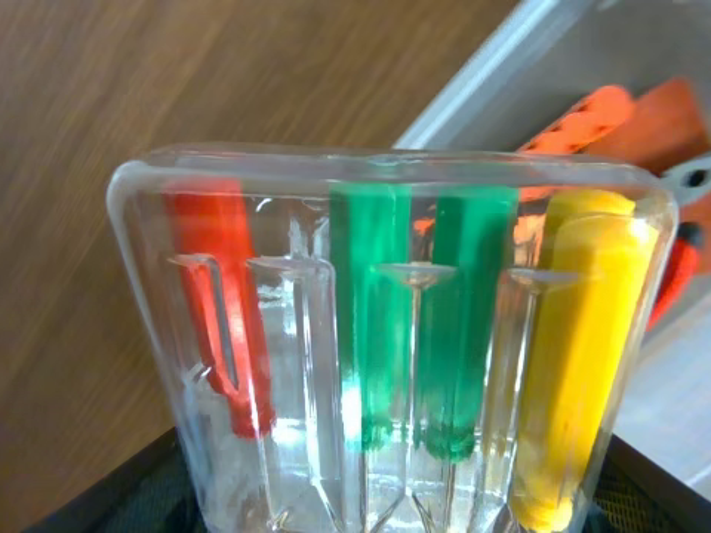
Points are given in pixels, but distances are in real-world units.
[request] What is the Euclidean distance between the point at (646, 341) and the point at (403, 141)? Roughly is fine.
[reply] 0.18 meters.
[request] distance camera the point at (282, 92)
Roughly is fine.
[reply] 0.27 meters.
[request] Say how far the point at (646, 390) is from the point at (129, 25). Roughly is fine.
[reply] 0.36 meters.
